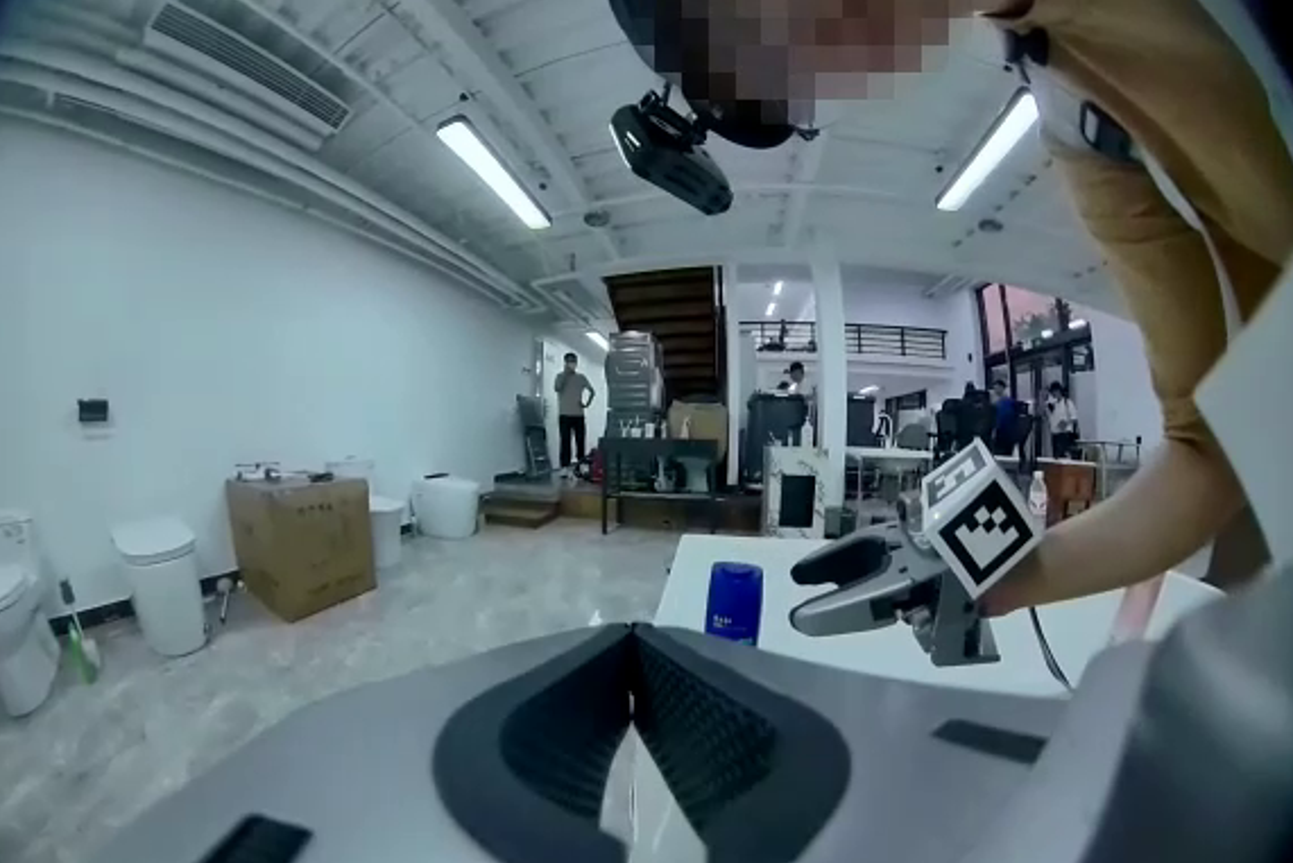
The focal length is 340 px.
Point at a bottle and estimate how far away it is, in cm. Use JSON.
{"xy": [732, 601], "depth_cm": 30.6}
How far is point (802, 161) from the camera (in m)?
1.68
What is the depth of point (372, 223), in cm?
194.6
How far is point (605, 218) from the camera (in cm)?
222.4
